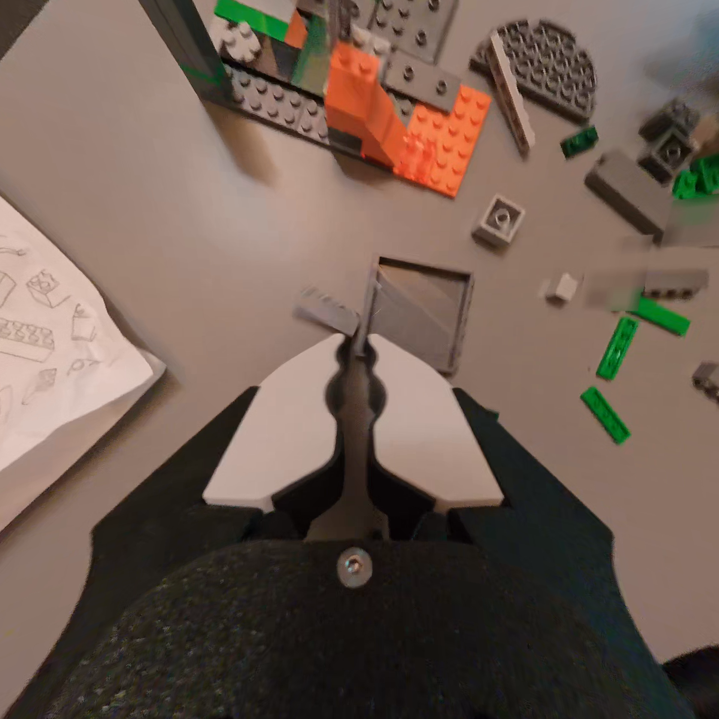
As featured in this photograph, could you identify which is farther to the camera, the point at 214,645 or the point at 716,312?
the point at 716,312

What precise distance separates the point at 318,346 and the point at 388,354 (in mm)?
27

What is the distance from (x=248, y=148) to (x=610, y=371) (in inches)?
8.19

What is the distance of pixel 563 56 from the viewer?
0.469 ft

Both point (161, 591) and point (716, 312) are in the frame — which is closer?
point (161, 591)

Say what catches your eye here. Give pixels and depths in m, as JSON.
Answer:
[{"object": "table", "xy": [194, 187], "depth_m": 0.141}, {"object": "lego build", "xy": [350, 97], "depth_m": 0.112}]

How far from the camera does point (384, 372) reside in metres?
0.101

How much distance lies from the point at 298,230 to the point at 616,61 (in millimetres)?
176

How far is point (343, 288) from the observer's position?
5.78 inches

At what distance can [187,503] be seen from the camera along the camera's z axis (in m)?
0.062

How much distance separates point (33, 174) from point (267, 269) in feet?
0.367

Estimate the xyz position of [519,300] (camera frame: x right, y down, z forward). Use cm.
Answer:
(8.0, -3.0, 15.1)

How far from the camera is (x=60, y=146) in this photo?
0.137m

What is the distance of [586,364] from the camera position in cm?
15.4

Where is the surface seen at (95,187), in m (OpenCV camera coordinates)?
(-0.122, -0.079, 0.139)

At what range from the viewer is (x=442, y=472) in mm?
69

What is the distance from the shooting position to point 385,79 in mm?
137

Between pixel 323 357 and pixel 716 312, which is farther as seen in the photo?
pixel 716 312
